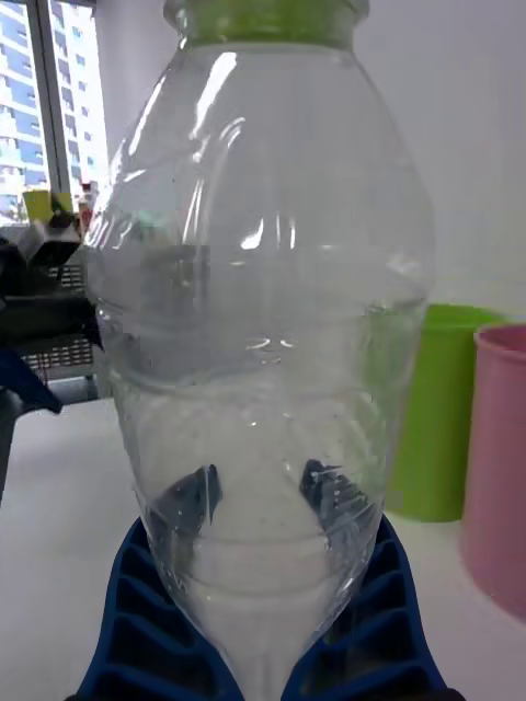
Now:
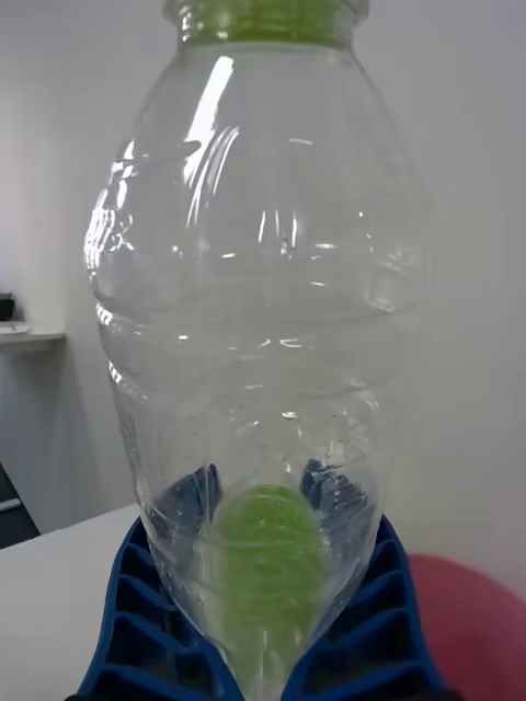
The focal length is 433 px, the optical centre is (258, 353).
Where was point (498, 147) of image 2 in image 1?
out of view
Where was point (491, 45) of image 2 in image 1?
out of view
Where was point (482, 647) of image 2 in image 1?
out of view
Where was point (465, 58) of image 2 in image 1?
out of view
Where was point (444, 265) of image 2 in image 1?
out of view
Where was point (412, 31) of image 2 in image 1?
out of view
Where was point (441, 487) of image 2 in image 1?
out of view
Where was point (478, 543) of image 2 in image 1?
out of view
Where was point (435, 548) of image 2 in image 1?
out of view
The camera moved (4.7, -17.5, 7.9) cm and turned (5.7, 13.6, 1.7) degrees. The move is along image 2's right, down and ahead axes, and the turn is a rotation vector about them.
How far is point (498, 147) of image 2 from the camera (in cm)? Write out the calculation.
Same point in image 1: out of view, so can't triangulate
Depth: about 40.4 cm
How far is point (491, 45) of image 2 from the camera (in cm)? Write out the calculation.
Same point in image 1: out of view, so can't triangulate
Depth: about 39.7 cm
